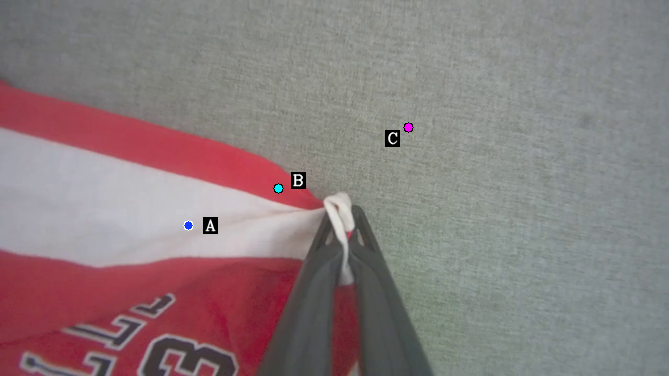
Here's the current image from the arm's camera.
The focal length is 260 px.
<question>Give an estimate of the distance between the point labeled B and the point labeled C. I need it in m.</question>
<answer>0.058 metres</answer>
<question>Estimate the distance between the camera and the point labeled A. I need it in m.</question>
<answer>0.095 metres</answer>
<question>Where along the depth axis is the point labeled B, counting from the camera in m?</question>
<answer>0.098 metres</answer>
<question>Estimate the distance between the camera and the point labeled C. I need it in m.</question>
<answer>0.106 metres</answer>
